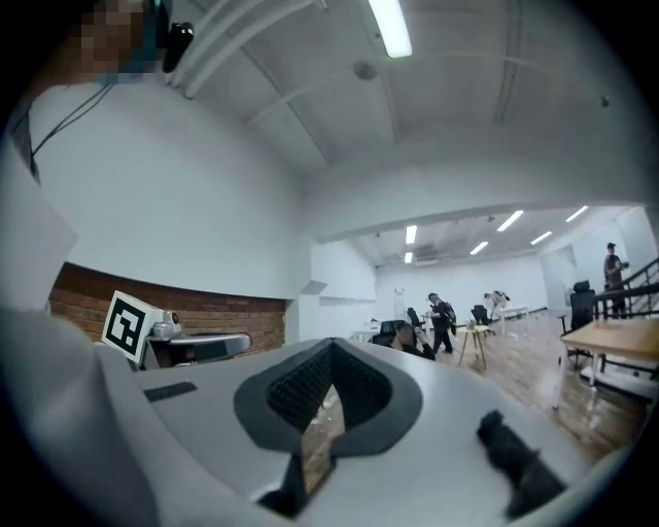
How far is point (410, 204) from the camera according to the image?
1.468m

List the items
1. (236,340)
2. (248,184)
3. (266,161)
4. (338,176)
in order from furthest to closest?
(338,176) > (266,161) > (248,184) > (236,340)

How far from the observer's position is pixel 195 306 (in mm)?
847

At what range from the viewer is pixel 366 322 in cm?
486.1

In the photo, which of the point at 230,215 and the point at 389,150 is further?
the point at 389,150

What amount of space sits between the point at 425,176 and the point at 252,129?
6.434 feet

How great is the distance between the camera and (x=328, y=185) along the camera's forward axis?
1.956 meters

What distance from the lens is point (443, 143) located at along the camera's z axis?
54.37 inches

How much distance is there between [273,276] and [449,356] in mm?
4055

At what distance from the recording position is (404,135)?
161.1cm

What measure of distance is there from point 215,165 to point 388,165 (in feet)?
5.889

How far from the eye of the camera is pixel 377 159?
1.720 meters

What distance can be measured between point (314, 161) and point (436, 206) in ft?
5.264

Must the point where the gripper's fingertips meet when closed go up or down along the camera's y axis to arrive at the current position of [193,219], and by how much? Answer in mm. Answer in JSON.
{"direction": "up", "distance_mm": 339}

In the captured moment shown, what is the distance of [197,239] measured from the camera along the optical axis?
2.674 feet

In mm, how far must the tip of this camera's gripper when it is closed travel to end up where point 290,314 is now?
1686

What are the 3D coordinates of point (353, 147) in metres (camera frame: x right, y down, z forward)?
(0.299, -1.601, 1.848)

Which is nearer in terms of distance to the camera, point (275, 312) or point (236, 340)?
point (236, 340)

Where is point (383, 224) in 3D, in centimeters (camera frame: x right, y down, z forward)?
(54.9, -41.6, 159.1)

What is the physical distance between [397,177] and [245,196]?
1.601 m

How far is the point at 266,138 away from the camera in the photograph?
144.6cm

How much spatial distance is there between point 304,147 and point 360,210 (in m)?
1.069

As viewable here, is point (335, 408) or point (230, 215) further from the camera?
point (335, 408)

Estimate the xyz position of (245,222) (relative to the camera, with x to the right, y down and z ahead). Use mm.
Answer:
(-729, -347, 1198)

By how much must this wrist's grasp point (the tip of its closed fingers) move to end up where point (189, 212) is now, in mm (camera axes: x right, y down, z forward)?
(-904, -383, 664)

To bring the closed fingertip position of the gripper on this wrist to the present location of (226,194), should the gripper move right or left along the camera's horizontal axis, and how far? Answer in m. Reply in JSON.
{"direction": "left", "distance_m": 0.824}

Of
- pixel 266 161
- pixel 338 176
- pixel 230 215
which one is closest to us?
pixel 230 215
